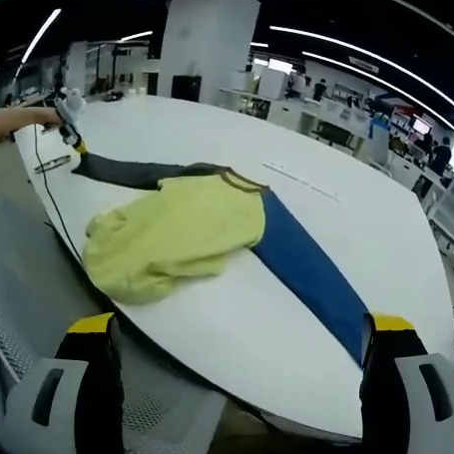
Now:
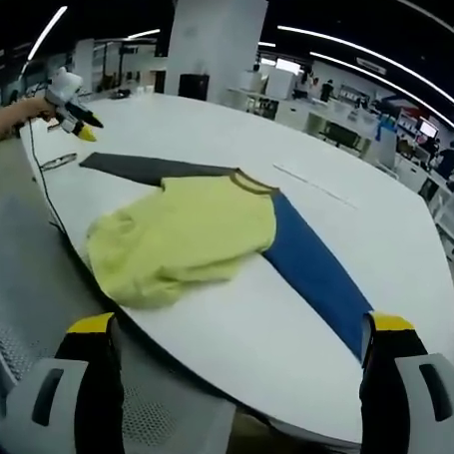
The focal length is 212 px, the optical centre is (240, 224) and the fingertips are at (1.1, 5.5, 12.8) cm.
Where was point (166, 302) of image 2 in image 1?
[156, 297]
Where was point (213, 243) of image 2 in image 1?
[202, 240]
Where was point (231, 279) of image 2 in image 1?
[219, 274]
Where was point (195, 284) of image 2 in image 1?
[183, 279]
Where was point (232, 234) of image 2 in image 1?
[222, 231]
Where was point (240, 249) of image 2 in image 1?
[230, 245]
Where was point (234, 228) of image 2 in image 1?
[224, 225]
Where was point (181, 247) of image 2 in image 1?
[171, 244]
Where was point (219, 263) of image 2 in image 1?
[207, 259]
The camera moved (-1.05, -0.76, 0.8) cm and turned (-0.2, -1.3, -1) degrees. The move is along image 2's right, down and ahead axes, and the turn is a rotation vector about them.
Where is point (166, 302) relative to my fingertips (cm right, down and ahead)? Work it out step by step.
Same point in image 1: (156, 297)
Lens distortion: too large to triangulate
Depth by eye ≈ 25.8 cm
Right of the camera ≈ -10.0 cm
Down from the camera ≈ 10.5 cm
From the fingertips = (right, down, depth) − fingertips = (-10.0, 10.5, 25.8) − (1.1, 5.5, 12.8) = (-11.1, 5.0, 13.0) cm
Would closing now pinch that exact spot? no
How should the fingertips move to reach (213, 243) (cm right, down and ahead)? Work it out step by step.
Same point in image 1: (202, 240)
Lens distortion: small
With the camera's turn undone = (202, 240) rotated by (0.2, 1.3, 1) degrees = (207, 239)
Parallax in x = 207 − 213 = -6 px, too small to triangulate
Depth by eye ≈ 34.2 cm
Right of the camera = (x − centre x) × depth / focal length = (213 − 240) × 34.2 / 212 = -4.4 cm
Down from the camera = (y − centre y) × depth / focal length = (243 − 224) × 34.2 / 212 = 3.1 cm
From the fingertips = (right, down, depth) − fingertips = (-4.4, 3.1, 34.2) − (1.1, 5.5, 12.8) = (-5.5, -2.4, 21.4) cm
Would closing now pinch that exact spot? no
